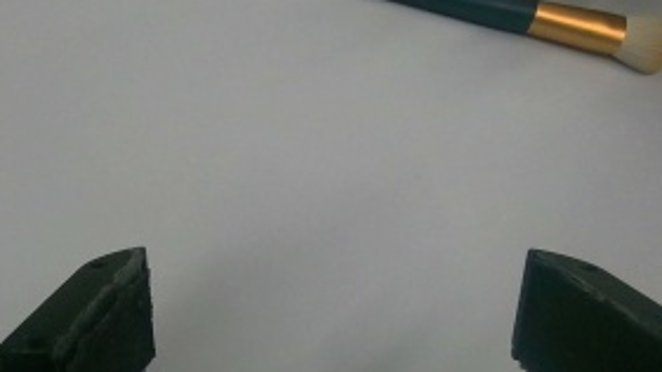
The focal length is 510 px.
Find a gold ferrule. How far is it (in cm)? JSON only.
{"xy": [583, 29], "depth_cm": 26.5}
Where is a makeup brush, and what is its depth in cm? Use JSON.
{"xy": [641, 41], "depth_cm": 25.9}
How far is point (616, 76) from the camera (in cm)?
26.6
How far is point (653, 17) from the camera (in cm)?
26.5
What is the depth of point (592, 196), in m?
0.22
